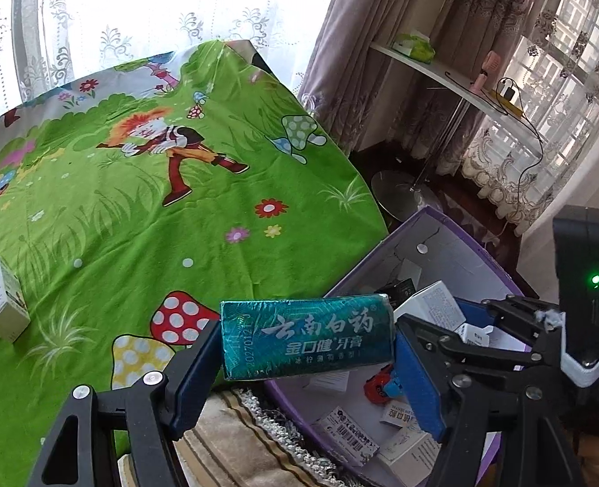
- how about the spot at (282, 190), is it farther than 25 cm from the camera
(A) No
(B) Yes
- (B)
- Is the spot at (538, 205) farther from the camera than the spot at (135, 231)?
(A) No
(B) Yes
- (B)
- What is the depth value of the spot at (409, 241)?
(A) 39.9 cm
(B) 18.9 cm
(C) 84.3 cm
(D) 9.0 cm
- (A)
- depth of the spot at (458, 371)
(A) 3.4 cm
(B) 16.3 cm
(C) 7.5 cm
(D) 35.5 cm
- (C)
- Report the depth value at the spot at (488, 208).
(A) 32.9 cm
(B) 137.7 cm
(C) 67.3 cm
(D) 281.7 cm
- (B)
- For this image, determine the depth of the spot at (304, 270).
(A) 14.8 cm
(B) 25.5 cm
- (B)
